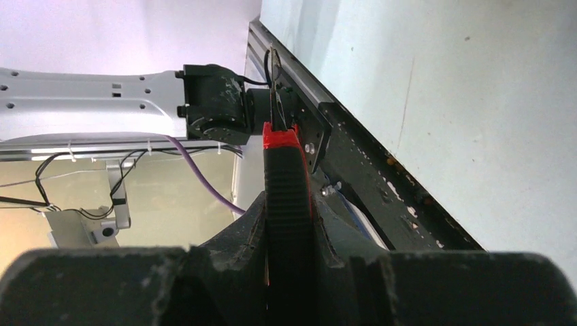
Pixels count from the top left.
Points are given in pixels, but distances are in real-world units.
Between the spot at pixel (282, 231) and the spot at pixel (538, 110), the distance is 13.8 cm.
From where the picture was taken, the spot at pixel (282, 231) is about 10.4 cm away.
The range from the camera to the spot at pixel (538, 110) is 14.1 cm.
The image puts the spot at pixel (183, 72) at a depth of 33.2 cm.
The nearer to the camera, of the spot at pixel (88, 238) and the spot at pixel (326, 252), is the spot at pixel (326, 252).
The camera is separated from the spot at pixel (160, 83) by 31.7 cm.
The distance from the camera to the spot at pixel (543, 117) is 13.9 cm.
